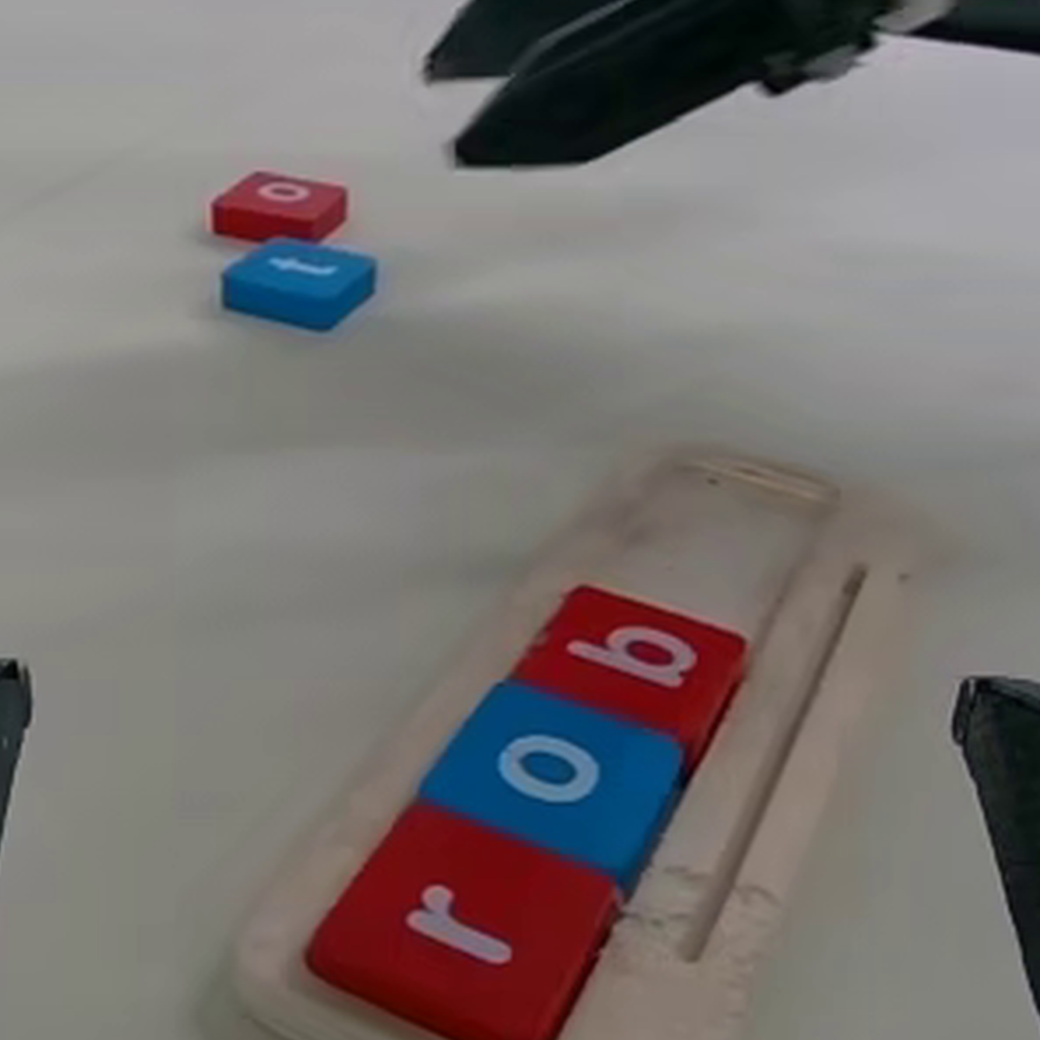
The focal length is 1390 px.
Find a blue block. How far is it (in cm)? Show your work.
Location: (583, 782)
Opposite edges: (461, 732), (664, 819)
Span in the image = sqrt((664 - 461)**2 + (819 - 732)**2) = 221 px
Physical span ~ 3.1 cm
Depth = focal length * physical span / span in the image = 1390 * 3.1 / 221 = 19.5 cm
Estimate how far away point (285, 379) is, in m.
0.320
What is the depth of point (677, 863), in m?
0.183
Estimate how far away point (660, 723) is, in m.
0.202
